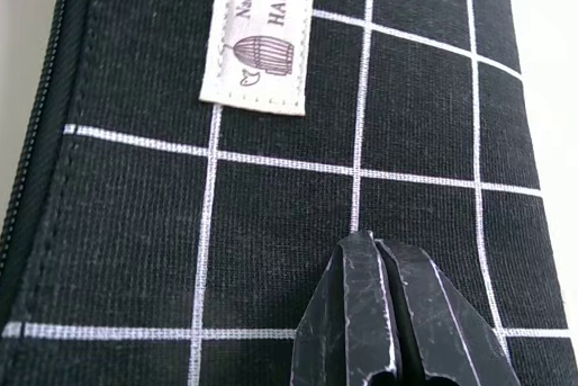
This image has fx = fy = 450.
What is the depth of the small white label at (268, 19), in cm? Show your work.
Real size ≈ 2.3 cm
Edges: (212, 14), (310, 23)
Size in the image = √((310 - 212)² + (23 - 14)²) = 98 px
Depth = focal length × real size / size in the image = 450 × 2.3 / 98 = 10.6 cm
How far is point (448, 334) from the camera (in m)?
0.064
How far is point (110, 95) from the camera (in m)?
0.090
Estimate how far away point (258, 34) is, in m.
0.102
